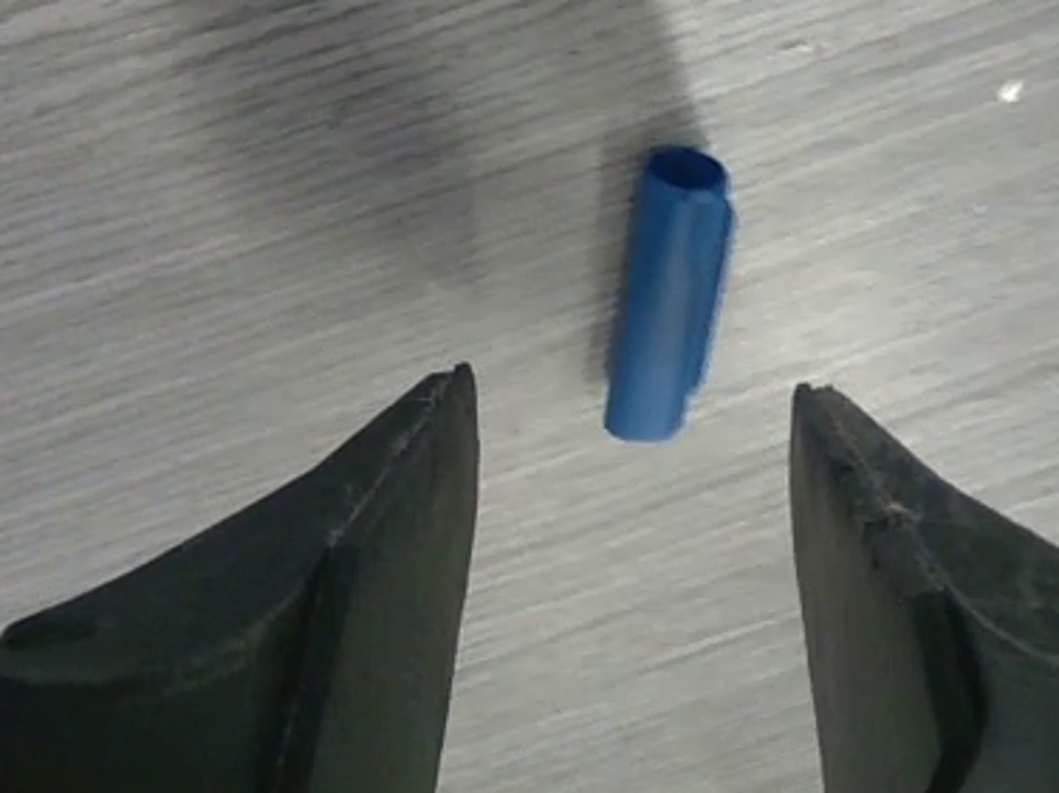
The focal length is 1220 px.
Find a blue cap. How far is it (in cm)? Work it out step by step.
Location: (679, 249)
Opposite edges: (623, 288), (718, 303)
Size in the image = √((718 − 623)² + (303 − 288)²) = 96 px
True size ≈ 1.3 cm
Distance from the camera = focal length × true size / size in the image = 1220 × 1.3 / 96 = 16.5 cm
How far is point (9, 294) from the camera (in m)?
0.149
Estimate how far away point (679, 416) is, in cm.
17.6
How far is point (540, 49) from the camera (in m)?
0.143
